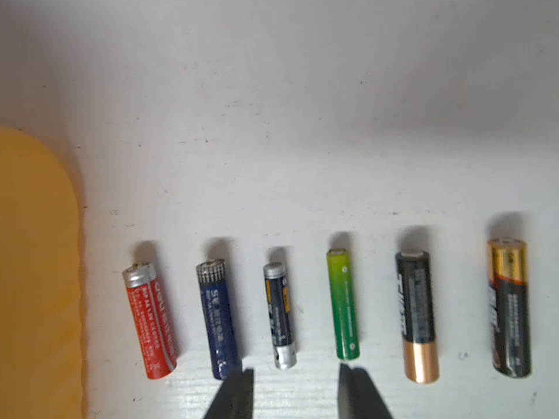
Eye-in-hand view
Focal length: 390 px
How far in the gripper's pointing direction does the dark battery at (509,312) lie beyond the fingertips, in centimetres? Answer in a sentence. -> To be level with the dark battery at (509,312), the gripper must still advance 5 centimetres.
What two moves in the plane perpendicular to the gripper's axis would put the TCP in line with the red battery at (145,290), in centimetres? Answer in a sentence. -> The alignment correction needed for the red battery at (145,290) in the tool frame is 6 centimetres to the left and 4 centimetres down.
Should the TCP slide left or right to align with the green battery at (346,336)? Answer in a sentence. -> The green battery at (346,336) lies to the gripper's right.
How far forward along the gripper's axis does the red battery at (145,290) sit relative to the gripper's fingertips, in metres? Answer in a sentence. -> Measured along the approach axis, the fingertips are short of the red battery at (145,290) by 0.07 metres.
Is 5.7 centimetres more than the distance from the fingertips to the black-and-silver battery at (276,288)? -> No
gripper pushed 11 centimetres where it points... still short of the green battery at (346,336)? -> No
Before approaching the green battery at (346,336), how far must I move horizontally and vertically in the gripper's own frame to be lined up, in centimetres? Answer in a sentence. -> Aligning the claw with the green battery at (346,336) in the gripper's frame takes 2 centimetres to the right and 4 centimetres down.
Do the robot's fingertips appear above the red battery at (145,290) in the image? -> No.
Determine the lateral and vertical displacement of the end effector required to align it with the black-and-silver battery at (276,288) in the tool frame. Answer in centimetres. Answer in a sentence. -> To center the black-and-silver battery at (276,288) on the tool axis, the gripper moves 1 centimetre to the left and 3 centimetres down.
